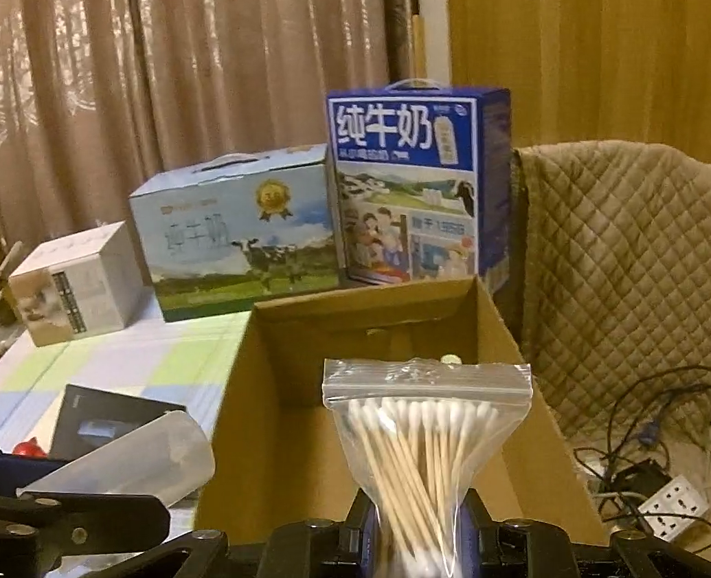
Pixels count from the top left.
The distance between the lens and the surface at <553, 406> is 787 millimetres.
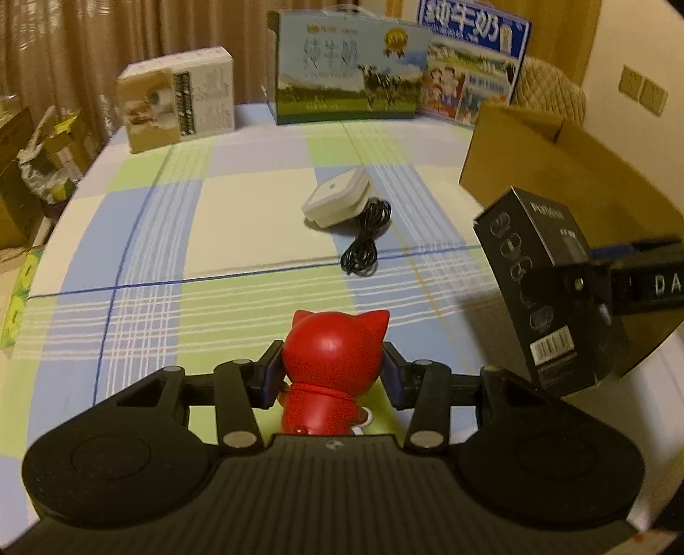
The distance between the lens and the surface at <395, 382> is 111 millimetres.
